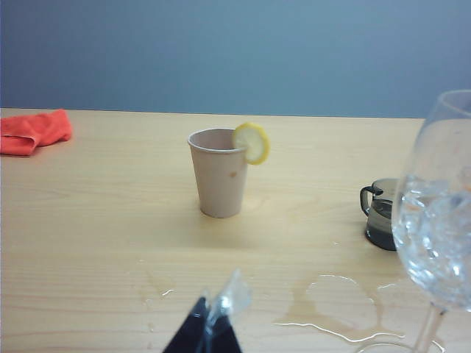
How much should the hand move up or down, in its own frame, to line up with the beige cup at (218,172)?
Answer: Down by 9.7 cm.
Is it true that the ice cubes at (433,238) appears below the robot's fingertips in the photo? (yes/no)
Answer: No.
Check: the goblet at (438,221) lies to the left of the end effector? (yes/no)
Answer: No.
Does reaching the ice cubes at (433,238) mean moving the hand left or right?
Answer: Right.
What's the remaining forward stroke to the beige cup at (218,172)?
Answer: 26.5 cm.
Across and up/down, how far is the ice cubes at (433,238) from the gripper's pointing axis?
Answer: Right by 9.8 cm; down by 2.1 cm.
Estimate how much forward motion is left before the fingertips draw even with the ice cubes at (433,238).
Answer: 5.9 cm.
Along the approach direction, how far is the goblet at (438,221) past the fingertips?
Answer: 6.1 cm.
